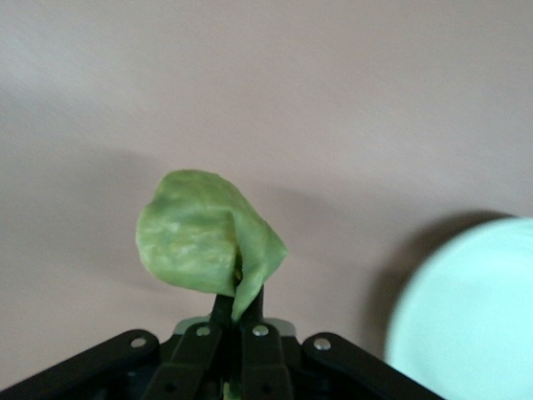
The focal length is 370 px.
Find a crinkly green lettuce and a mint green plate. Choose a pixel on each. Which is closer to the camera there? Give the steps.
Crinkly green lettuce: pixel (202, 239), depth ≈ 12.4 cm
Mint green plate: pixel (478, 323), depth ≈ 28.0 cm
Depths: 12.4 < 28.0
Closer to the camera: crinkly green lettuce
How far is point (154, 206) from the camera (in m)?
0.124
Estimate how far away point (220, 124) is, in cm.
25.7
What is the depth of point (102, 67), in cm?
24.7
